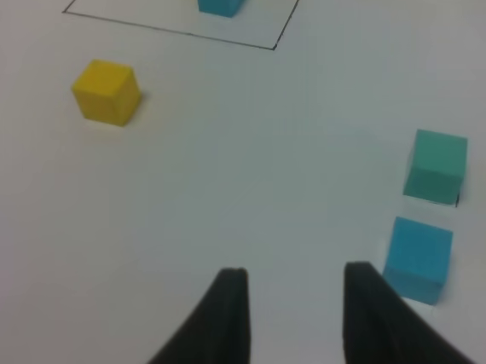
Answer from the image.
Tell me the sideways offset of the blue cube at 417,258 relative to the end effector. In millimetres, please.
Right: 95mm

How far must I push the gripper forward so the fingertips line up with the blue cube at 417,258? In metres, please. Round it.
Approximately 0.18m

